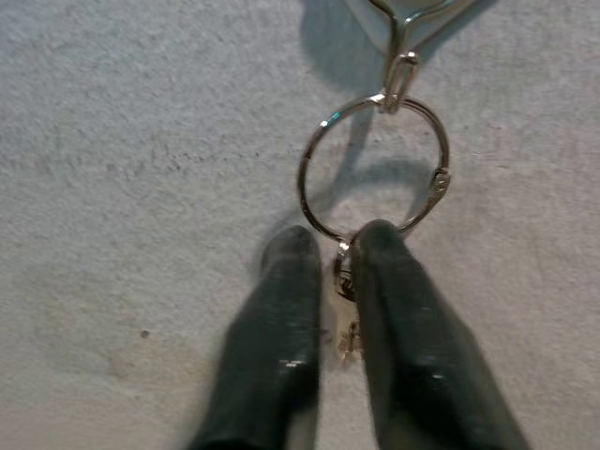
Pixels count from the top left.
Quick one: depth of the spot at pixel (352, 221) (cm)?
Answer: 11.1
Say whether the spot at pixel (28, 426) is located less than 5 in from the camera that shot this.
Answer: No
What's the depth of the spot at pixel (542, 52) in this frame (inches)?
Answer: 3.4
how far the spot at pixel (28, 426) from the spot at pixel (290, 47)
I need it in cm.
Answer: 20.7
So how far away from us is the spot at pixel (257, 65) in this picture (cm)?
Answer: 9.3
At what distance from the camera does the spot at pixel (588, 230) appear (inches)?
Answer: 4.1
